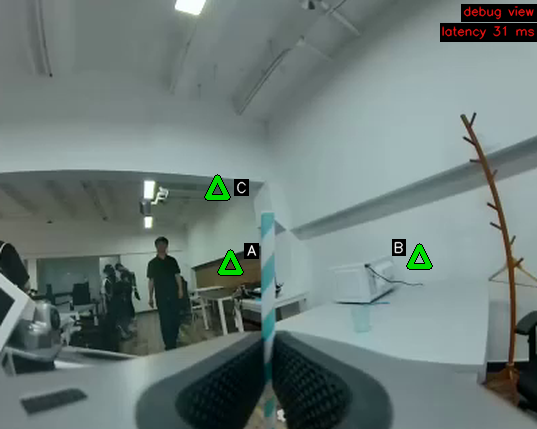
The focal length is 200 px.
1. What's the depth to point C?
Approximately 4.28 meters
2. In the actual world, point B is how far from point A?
Approximately 3.71 meters
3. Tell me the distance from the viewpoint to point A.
Approximately 4.36 meters
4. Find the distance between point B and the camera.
Approximately 1.32 meters
